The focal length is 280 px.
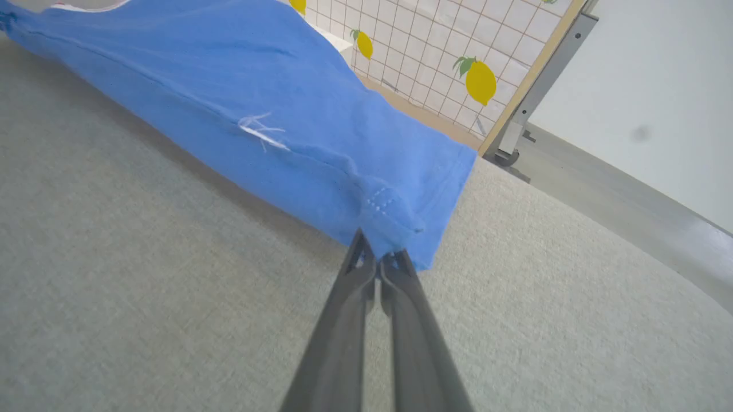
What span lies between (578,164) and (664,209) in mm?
270

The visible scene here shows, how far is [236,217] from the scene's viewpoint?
0.620ft

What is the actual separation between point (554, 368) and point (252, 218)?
213 mm

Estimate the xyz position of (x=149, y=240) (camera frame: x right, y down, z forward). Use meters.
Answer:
(-0.132, 0.022, 0.170)

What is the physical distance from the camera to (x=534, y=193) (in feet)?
0.904

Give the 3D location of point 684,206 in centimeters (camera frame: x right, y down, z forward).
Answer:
(89.0, 0.5, 75.4)

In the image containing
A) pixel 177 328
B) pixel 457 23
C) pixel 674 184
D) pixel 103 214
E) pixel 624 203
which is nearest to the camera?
pixel 177 328

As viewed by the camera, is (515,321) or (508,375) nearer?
(508,375)

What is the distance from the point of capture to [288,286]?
169 mm

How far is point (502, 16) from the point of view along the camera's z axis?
57.5 cm

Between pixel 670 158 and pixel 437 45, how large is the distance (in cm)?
67.3

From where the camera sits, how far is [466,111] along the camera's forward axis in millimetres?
751

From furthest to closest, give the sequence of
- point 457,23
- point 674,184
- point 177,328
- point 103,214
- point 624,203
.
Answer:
point 624,203
point 674,184
point 457,23
point 103,214
point 177,328

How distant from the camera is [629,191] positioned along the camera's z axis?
81.8cm

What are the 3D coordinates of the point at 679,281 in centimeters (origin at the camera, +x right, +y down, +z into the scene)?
(28.9, 7.1, 24.8)

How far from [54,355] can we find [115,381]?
0.036 m

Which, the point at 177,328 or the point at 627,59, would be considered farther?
the point at 627,59

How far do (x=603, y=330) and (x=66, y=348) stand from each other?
1.055 feet

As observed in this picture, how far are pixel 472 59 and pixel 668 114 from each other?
49.5 cm

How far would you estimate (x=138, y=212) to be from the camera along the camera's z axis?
17.9cm

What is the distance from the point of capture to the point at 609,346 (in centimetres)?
18.6

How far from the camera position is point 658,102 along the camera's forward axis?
0.650 metres

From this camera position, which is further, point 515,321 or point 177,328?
point 515,321
